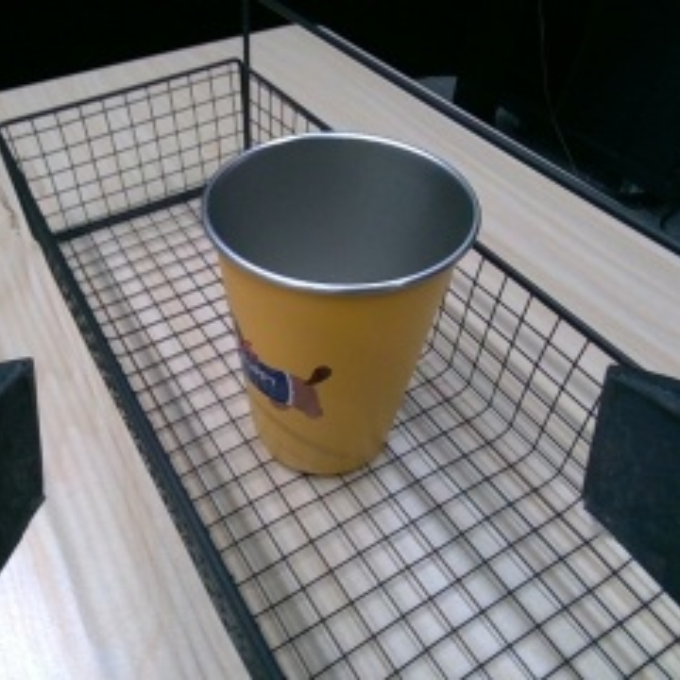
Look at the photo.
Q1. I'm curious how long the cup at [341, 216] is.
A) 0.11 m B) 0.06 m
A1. A) 0.11 m

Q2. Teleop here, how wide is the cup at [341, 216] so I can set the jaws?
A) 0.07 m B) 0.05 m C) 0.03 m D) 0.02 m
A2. A) 0.07 m

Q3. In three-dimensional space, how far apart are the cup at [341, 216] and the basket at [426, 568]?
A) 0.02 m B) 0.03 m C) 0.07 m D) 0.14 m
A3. D) 0.14 m

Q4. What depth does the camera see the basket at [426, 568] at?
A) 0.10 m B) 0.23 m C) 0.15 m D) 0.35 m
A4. B) 0.23 m

